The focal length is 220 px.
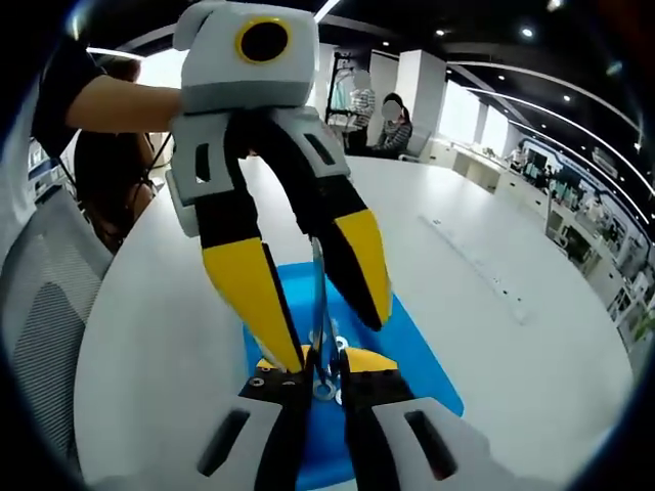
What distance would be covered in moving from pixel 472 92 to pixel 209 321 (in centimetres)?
604.6

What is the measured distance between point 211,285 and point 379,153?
214.9cm

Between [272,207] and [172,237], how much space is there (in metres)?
0.187

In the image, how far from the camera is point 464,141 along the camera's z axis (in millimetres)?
3914

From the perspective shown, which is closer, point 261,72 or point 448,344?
point 261,72

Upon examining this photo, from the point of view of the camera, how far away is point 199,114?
84 millimetres

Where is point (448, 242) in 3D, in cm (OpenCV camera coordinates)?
(22.1, -1.5, 35.4)

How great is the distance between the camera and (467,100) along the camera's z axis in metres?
3.332

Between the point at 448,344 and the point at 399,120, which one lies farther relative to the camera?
the point at 399,120

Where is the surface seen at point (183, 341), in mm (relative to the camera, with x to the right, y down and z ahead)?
(-139, 87, 161)

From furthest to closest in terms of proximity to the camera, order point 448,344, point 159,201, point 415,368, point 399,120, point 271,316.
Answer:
point 399,120, point 159,201, point 448,344, point 415,368, point 271,316

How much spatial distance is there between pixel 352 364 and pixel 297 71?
0.155m

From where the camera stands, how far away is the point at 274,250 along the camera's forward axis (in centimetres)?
28.6

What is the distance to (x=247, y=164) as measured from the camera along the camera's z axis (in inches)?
23.29

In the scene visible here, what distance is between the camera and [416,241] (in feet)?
1.119

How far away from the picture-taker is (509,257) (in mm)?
345

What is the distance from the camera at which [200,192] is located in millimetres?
73
